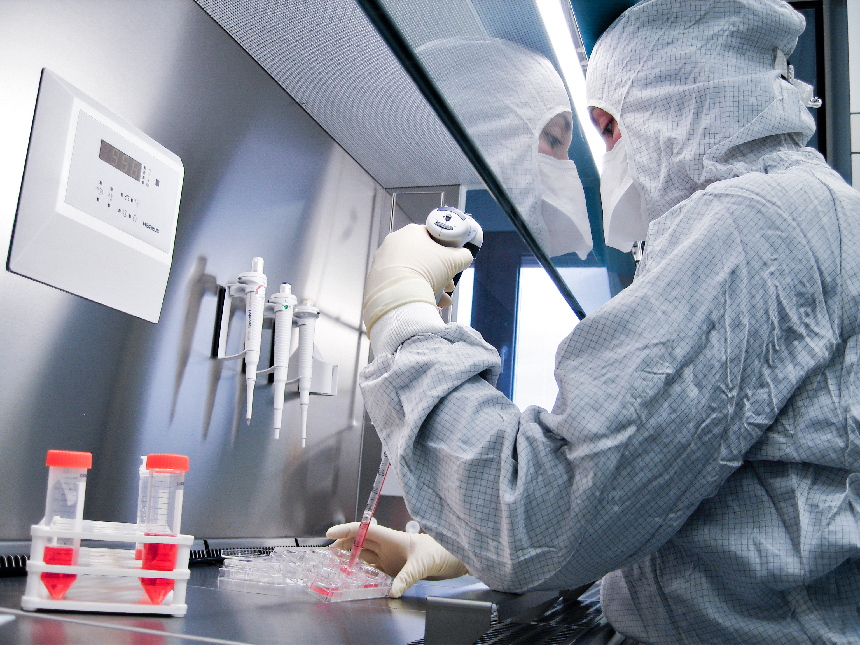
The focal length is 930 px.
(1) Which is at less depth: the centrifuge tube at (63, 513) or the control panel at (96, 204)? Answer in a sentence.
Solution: Checking the centrifuge tube at (63, 513) against the control panel at (96, 204), the one with less depth is the centrifuge tube.
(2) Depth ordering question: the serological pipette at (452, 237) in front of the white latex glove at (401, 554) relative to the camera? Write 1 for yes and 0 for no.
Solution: 1
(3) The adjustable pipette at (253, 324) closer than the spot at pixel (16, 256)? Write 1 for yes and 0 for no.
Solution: 0
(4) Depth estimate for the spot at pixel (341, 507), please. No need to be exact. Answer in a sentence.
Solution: Seen from the camera, the spot at pixel (341, 507) lies at a depth of 160 centimetres.
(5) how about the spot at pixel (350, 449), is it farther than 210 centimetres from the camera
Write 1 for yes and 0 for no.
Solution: 0
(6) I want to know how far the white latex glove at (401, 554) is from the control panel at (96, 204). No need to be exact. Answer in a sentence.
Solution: distance from the white latex glove at (401, 554) to the control panel at (96, 204) is roughly 54 centimetres
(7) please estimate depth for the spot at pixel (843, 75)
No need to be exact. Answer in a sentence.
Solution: From the lens, the spot at pixel (843, 75) is about 168 centimetres away.
